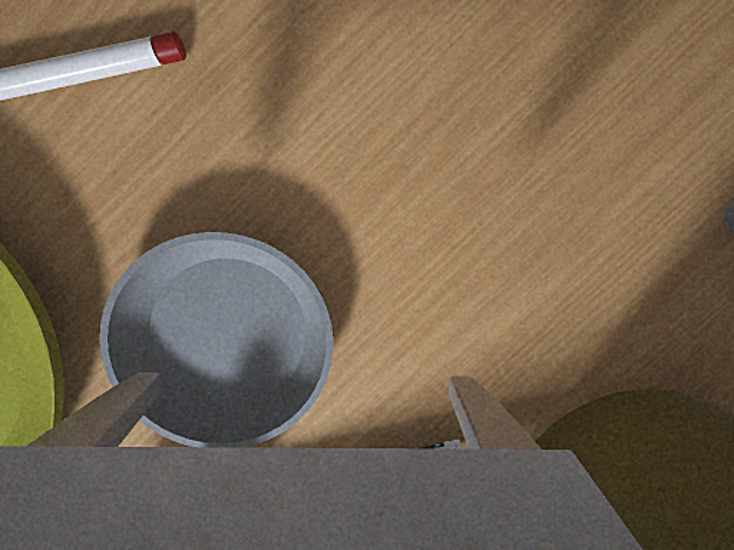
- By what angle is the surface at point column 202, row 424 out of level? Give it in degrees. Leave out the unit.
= 59
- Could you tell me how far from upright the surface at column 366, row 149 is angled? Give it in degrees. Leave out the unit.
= 90
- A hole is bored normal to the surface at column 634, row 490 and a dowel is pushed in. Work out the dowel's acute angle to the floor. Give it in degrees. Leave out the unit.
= 2
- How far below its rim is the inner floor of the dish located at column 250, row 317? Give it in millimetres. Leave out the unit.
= 17
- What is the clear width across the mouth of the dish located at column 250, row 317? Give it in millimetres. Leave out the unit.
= 94
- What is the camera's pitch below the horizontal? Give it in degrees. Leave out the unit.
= 79
